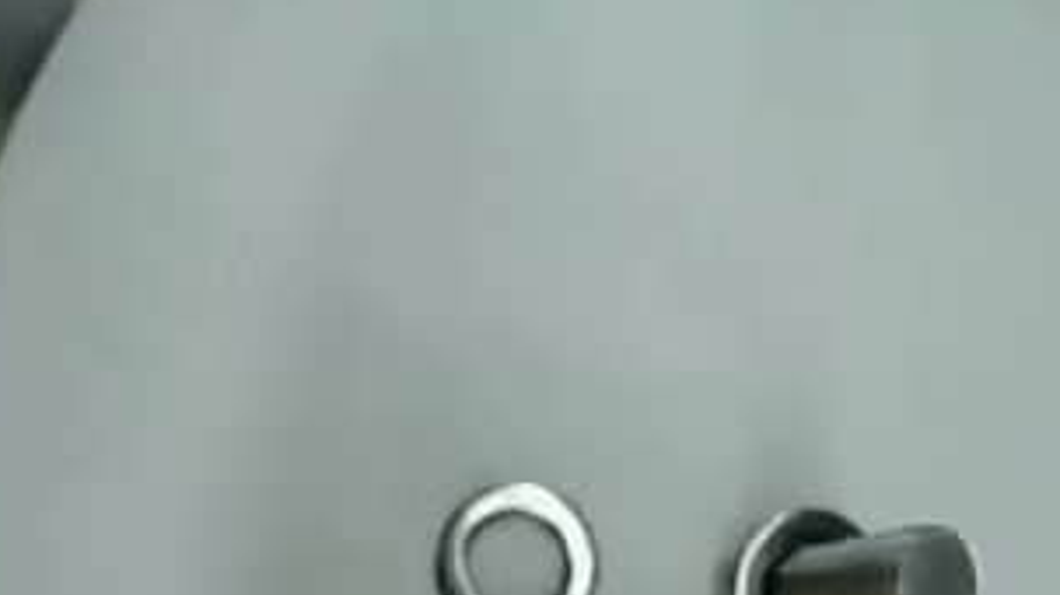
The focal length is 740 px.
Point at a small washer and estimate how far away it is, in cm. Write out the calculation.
Location: (536, 505)
Opposite edges: (439, 563), (596, 563)
Apparent size = 596 − 439 = 157 px
Real size ≈ 3.4 cm
Depth = focal length × real size / apparent size = 740 × 3.4 / 157 = 16.0 cm
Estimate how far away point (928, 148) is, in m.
0.20
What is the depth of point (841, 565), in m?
0.12
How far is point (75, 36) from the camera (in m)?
0.21
